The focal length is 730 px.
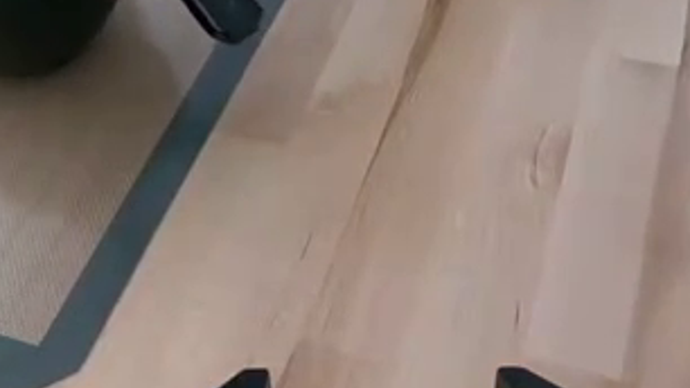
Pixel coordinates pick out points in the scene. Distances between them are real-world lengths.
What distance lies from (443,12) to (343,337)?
217 mm

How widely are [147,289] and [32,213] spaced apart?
8.4cm

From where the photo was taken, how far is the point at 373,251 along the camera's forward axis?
340mm

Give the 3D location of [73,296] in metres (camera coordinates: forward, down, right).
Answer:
(0.336, 0.048, -0.128)

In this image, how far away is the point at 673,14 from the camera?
1.396 feet

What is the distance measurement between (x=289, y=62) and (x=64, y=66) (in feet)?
0.443

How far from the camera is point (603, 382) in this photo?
0.292m

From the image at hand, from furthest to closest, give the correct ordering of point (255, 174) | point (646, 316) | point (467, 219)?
point (255, 174)
point (467, 219)
point (646, 316)

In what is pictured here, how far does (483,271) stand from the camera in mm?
329

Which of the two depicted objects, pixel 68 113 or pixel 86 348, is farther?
pixel 68 113

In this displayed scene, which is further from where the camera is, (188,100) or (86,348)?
(188,100)

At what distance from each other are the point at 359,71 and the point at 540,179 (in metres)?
0.119

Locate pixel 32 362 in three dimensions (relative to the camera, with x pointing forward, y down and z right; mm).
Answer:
(316, 75, -141)

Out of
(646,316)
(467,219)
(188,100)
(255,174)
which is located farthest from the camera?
(188,100)

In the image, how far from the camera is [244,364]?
0.309m

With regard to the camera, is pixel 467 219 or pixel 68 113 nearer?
pixel 467 219

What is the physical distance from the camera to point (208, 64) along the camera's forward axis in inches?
16.88

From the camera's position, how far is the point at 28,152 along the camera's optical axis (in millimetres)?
398

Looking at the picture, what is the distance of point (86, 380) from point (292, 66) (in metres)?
0.207

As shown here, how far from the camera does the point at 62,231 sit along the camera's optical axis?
1.185 feet

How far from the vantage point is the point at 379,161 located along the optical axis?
1.226 ft

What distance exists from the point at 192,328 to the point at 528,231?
0.160 m

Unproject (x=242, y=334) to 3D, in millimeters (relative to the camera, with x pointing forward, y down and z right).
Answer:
(318, 62, -46)
